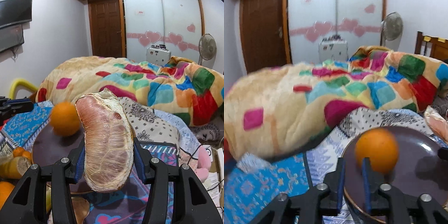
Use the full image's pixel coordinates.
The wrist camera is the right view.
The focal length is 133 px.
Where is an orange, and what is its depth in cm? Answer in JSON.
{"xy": [376, 150], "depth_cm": 17.7}
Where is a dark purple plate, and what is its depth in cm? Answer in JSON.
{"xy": [423, 179], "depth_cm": 18.8}
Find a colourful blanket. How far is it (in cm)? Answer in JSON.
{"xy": [311, 103], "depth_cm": 39.4}
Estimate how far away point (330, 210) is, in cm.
6.1
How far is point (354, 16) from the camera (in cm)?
144.5
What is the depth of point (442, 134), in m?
0.149
